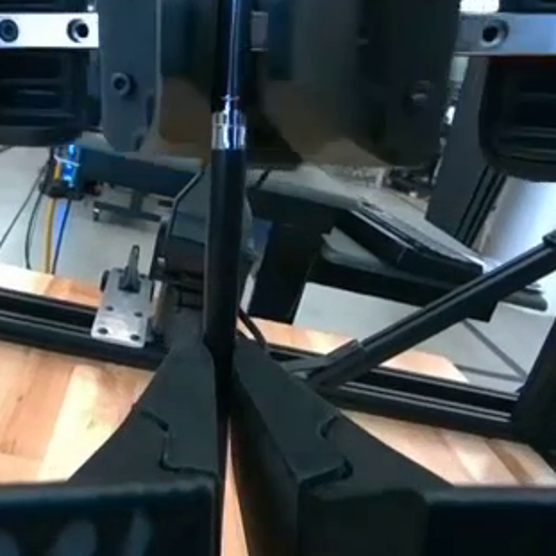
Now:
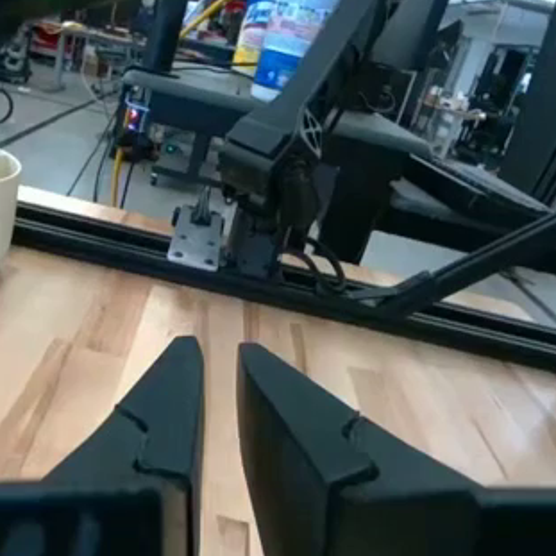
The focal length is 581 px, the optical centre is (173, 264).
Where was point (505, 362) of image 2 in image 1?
[435, 428]
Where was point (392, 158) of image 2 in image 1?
[323, 212]
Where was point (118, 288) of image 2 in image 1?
[38, 373]
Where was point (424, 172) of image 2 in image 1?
[355, 224]
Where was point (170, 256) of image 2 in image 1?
[94, 333]
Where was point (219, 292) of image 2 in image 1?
[145, 368]
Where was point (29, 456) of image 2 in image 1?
out of view
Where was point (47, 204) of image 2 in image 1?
out of view
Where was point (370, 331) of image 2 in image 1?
hidden
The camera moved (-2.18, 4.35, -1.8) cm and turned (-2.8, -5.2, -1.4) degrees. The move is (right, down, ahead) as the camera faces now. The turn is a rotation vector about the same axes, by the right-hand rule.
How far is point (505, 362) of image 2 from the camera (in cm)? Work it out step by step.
Same point in image 1: (435, 428)
Lens distortion: small
Without the rotation = (435, 428) rotated by (2.8, 5.2, 1.4) degrees = (493, 412)
Disparity in y = 412 - 362 = 50 px
Pixels from centre = 412 - 264 = 148 px
Depth = (focal length * move down - pixels from centre * move ahead) / disparity = (581 * 4.35 - 148 * (-1.8)) / 50 = (2527.35 - (-266.4)) / 50 = 2793.75 / 50 = 55.9 cm
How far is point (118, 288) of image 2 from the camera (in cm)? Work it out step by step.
Same point in image 1: (38, 373)
Lens distortion: small
Without the rotation = (38, 373) rotated by (2.8, 5.2, 1.4) degrees = (91, 340)
Disparity in y = 340 - 288 = 52 px
Pixels from centre = 340 - 264 = 76 px
Depth = (focal length * move down - pixels from centre * move ahead) / disparity = (581 * 4.35 - 76 * (-1.8)) / 52 = (2527.35 - (-136.8)) / 52 = 2664.15 / 52 = 51.2 cm
